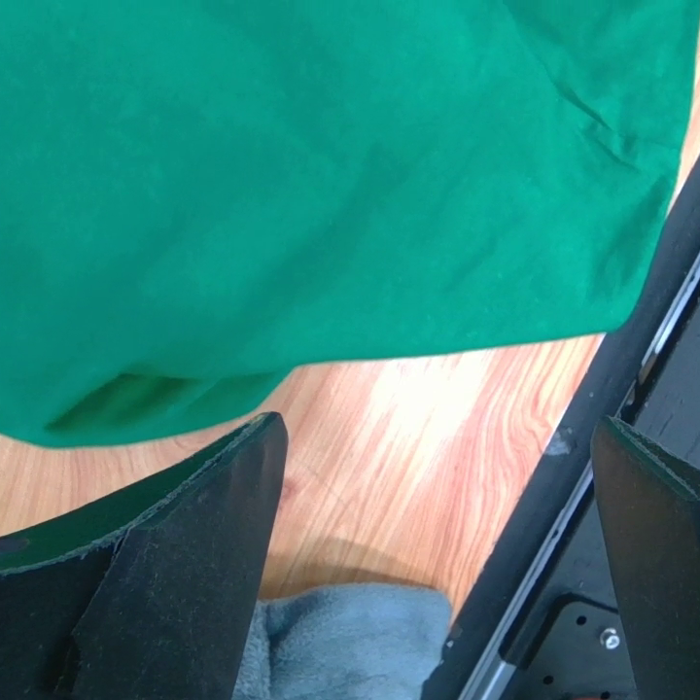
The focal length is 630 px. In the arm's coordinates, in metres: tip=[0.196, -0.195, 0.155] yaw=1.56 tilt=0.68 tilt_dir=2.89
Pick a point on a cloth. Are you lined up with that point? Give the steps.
Cloth: pixel (382, 236)
Spot straight below the gripper: (379, 332)
Error right in the picture ≈ 0.002 m
Error up in the picture ≈ 0.042 m
Picture right, in the arm's axes = (cos(yaw), sin(yaw)) = (cos(1.56), sin(1.56)) = (0.011, 1.000)
Picture up, in the arm's axes = (-sin(yaw), cos(yaw)) = (-1.000, 0.011)
Move = error right × picture right + error up × picture up = 0.002 × (0.011, 1.000) + 0.042 × (-1.000, 0.011) = (-0.042, 0.002) m
New position = tip + move = (0.196, -0.195) + (-0.042, 0.002) = (0.154, -0.193) m
Length of the move = √((-0.042)² + 0.002²) = 0.042 m
Lined up (within 0.02 m)? 0.042 ≥ 0.02, so no
